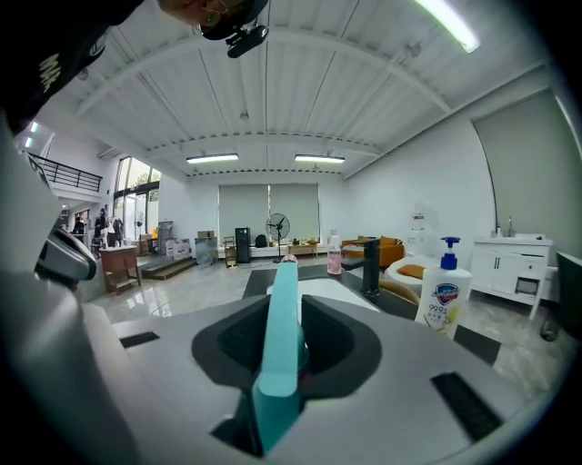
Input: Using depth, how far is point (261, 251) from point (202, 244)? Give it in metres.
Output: Around 1.74 m, point to point.
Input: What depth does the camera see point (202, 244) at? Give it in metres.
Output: 3.51 m or so.
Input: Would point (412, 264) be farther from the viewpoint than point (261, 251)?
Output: No.
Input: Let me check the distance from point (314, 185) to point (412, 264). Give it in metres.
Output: I get 3.75 m.
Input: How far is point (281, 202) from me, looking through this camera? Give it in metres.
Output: The depth is 4.46 m.
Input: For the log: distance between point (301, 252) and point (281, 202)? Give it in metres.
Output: About 1.72 m, straight-line.
